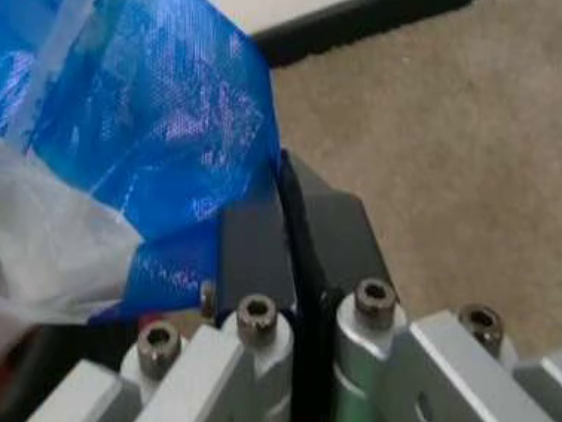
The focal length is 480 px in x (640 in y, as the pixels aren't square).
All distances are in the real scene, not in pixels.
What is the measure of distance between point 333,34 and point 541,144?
248 mm

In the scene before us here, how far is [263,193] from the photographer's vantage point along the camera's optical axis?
5.02 inches

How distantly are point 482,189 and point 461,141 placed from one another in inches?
1.97

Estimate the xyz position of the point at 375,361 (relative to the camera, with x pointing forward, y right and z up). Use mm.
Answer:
(88, 16, -20)

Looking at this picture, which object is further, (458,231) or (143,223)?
(458,231)

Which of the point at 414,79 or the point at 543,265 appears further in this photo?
the point at 414,79

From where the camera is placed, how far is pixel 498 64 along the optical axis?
587 mm

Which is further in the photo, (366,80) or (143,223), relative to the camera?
(366,80)

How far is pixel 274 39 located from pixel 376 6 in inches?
5.12

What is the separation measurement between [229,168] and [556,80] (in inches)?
21.74

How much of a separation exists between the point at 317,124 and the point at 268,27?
108mm

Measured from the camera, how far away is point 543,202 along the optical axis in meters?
0.500

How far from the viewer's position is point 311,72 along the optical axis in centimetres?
61.7

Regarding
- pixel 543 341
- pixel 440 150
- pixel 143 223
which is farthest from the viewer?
pixel 440 150

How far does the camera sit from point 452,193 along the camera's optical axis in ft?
1.700

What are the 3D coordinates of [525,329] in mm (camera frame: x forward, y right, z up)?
(446, 211, -77)

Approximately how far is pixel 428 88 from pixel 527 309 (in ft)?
0.728

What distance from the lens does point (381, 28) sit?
622 millimetres

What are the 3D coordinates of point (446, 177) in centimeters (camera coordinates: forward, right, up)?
(52.8, 17.3, 2.7)

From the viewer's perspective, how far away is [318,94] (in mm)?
601

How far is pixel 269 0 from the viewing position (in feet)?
1.843

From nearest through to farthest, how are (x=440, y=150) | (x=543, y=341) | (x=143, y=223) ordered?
(x=143, y=223) < (x=543, y=341) < (x=440, y=150)

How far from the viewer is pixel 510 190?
1.675 feet
